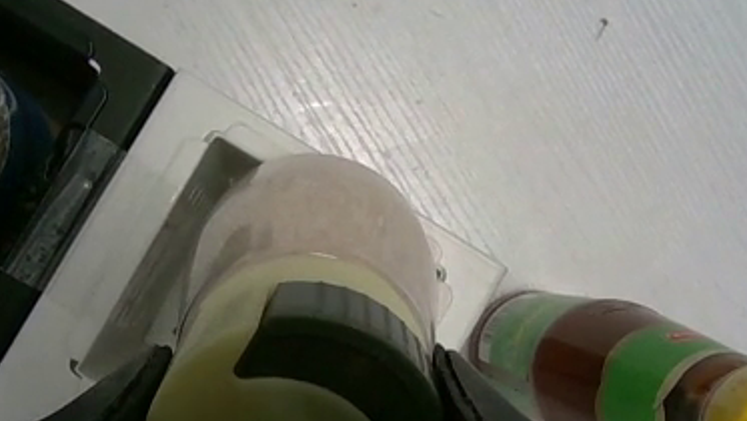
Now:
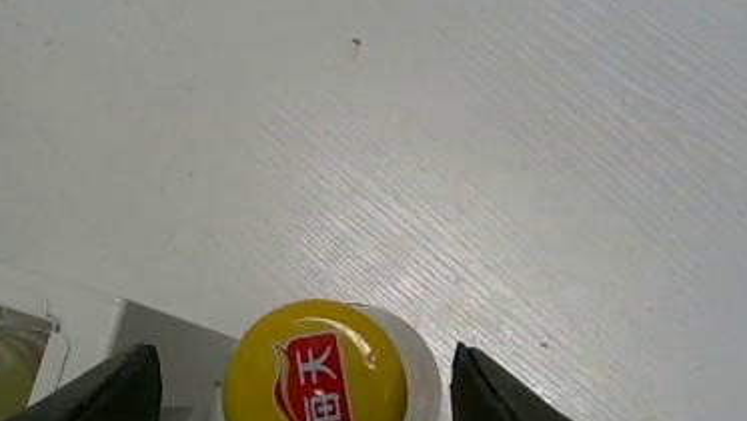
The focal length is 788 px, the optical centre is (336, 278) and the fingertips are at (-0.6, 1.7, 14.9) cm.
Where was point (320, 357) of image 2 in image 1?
out of view
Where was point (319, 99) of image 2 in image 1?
[556, 67]
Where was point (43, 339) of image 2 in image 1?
[432, 285]
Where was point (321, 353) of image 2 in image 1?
out of view
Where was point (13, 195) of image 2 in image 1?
[236, 64]
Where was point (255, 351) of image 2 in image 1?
out of view
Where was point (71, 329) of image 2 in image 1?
[455, 280]
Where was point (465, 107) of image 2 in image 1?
[681, 118]
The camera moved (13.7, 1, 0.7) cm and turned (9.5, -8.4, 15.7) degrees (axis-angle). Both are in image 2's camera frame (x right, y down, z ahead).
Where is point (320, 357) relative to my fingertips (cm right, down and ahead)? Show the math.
Match in image 1: out of view, so can't triangulate
Estimated depth ~ 13.6 cm
Right of the camera = (x - centre x) * depth / focal length = (320 - 336) * 13.6 / 788 = -0.3 cm
Down from the camera = (y - centre y) * depth / focal length = (357 - 278) * 13.6 / 788 = 1.4 cm
Offset = (right, down, depth) - fingertips = (-0.3, 1.4, 13.6) - (-0.6, 1.7, 14.9) = (0.3, -0.3, -1.3) cm
Between the fingers? maybe
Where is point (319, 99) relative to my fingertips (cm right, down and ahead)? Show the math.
Match in image 1: (556, 67)
Lens distortion: small
Without the rotation = (556, 67) rotated by (-9.5, 8.4, -15.7) degrees = (625, 127)
Shift in x = 625 - 319 = 306 px
Pixels from centre = 625 - 336 = 289 px
Depth = (focal length * move right - pixels from centre * move ahead) / shift = (788 * 13.7 - 289 * 0.7) / 306 = (10795.6 - 202.3) / 306 = 10593.3 / 306 = 34.6 cm
Right of the camera = (x - centre x) * depth / focal length = (319 - 336) * 34.6 / 788 = -0.7 cm
Down from the camera = (y - centre y) * depth / focal length = (99 - 278) * 34.6 / 788 = -7.9 cm
Offset = (right, down, depth) - fingertips = (-0.7, -7.9, 34.6) - (-0.6, 1.7, 14.9) = (-0.1, -9.6, 19.7) cm
Between the fingers? no
